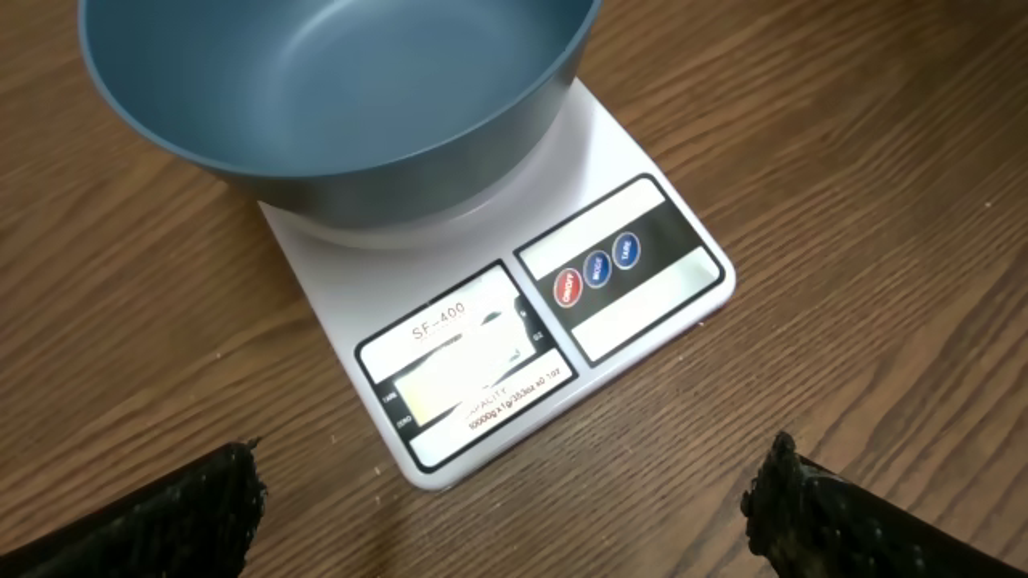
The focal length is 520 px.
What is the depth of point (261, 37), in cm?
22.2
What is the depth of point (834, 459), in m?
0.196
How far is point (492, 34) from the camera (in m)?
0.232
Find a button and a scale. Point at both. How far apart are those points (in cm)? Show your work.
Button: pixel (569, 280), depth ≈ 20.7 cm
Scale: pixel (490, 305), depth ≈ 20.4 cm
Gap across the image ≈ 3.3 cm
Depth gap = 20.7 − 20.4 = 0.3 cm
Distance = √(gap across the image² + depth gap²) = √(3.3² + 0.3²) = 3.3 cm
